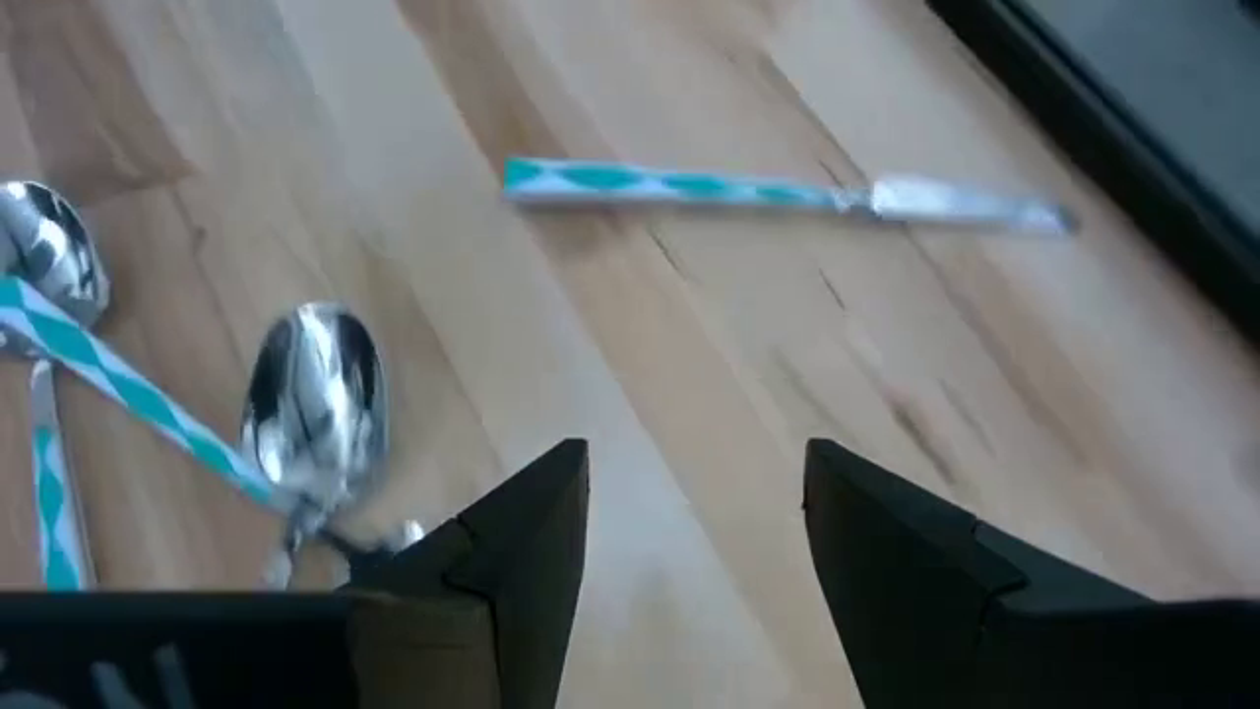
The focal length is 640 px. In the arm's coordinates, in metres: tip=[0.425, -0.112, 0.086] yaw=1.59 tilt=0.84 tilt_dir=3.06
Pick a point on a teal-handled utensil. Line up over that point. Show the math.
Teal-handled utensil: pixel (544, 180)
Where the gripper would land: (644, 550)
Gap right in the image: about -0.037 m
Gap up in the image: about 0.119 m
Image right, in the arm's axes = (cos(yaw), sin(yaw)) = (cos(1.59), sin(1.59)) = (-0.019, 1.000)
Image up, in the arm's axes = (-sin(yaw), cos(yaw)) = (-1.000, -0.019)
Move = gap right * image right + gap up * image up = -0.037 * (-0.019, 1.000) + 0.119 * (-1.000, -0.019) = (-0.118, -0.039) m
Goal = tip + move = (0.425, -0.112) + (-0.118, -0.039) = (0.307, -0.151) m
Length of the move = sqrt((-0.118)^2 + (-0.039)^2) = 0.124 m
Lined up already (within 0.02 m)? 0.124 >= 0.02, so no
